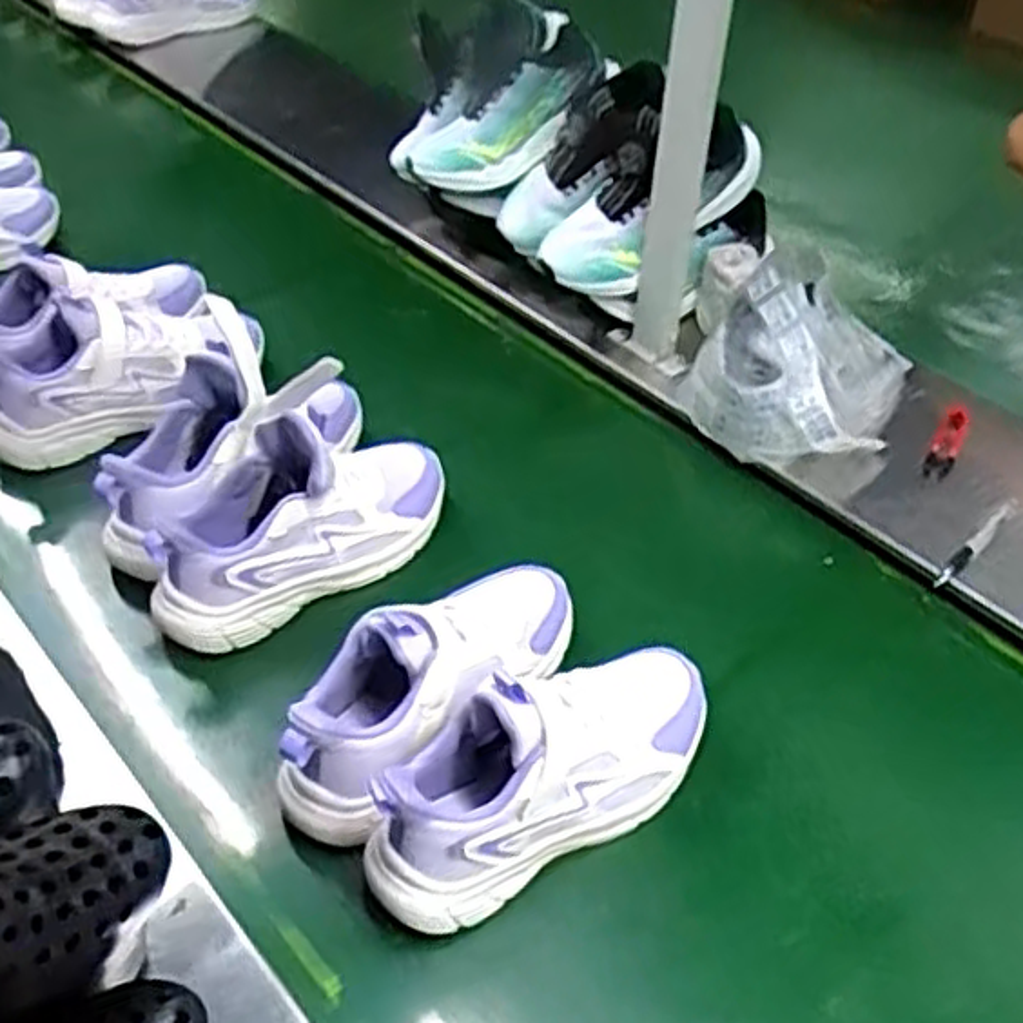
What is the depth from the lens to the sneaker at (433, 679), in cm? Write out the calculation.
Opposite edges: (282, 813), (552, 569)
True span across the line of sight ≈ 24.2 cm
Span in the image = sqrt((552 - 282)^2 + (813 - 569)^2) = 364 px
Focal length ≈ 1080 px
Depth = focal length * true span / span in the image = 1080 * 24.2 / 364 = 71.8 cm
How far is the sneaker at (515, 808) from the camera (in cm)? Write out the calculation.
Opposite edges: (364, 875), (699, 671)
True span across the line of sight ≈ 24.6 cm
Span in the image = sqrt((699 - 364)^2 + (875 - 671)^2) = 392 px
Depth = focal length * true span / span in the image = 1080 * 24.6 / 392 = 67.8 cm
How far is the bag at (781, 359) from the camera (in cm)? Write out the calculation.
Opposite edges: (708, 335), (884, 465)
True span across the line of sight ≈ 20.0 cm
Span in the image = sqrt((884 - 708)^2 + (465 - 335)^2) = 219 px
Depth = focal length * true span / span in the image = 1080 * 20.0 / 219 = 98.6 cm
